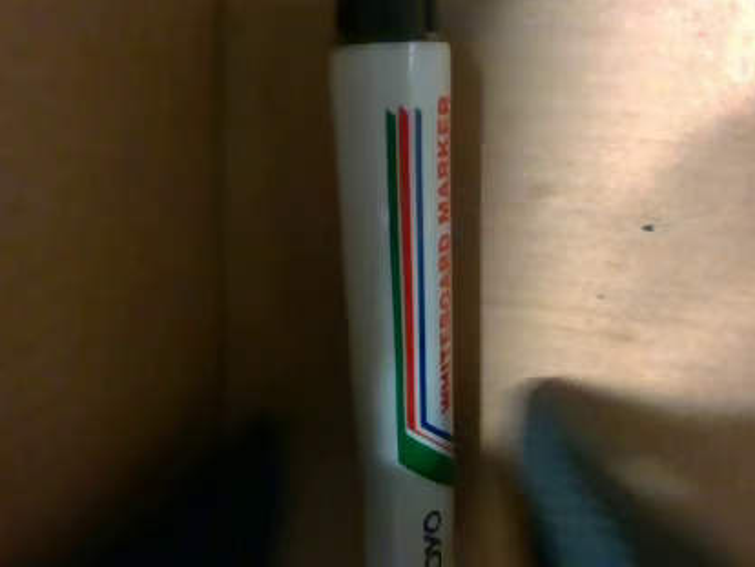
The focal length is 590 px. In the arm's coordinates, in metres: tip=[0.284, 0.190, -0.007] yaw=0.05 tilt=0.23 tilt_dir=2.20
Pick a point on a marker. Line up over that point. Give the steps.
Marker: pixel (393, 59)
Spot straight below the gripper: (400, 453)
Gap right in the picture ≈ 0.001 m
Gap up in the picture ≈ 0.061 m
Picture right, in the arm's axes = (cos(yaw), sin(yaw)) = (cos(0.05), sin(0.05)) = (0.999, 0.050)
Picture up, in the arm's axes = (-sin(yaw), cos(yaw)) = (-0.050, 0.999)
Move = gap right * picture right + gap up * picture up = 0.001 * (0.999, 0.050) + 0.061 * (-0.050, 0.999) = (-0.002, 0.061) m
Target = tip + move = (0.284, 0.190) + (-0.002, 0.061) = (0.282, 0.251) m
Length of the move = sqrt((-0.002)^2 + 0.061^2) = 0.061 m
Lined up before the move (within 0.02 m)? 0.061 >= 0.02, so no
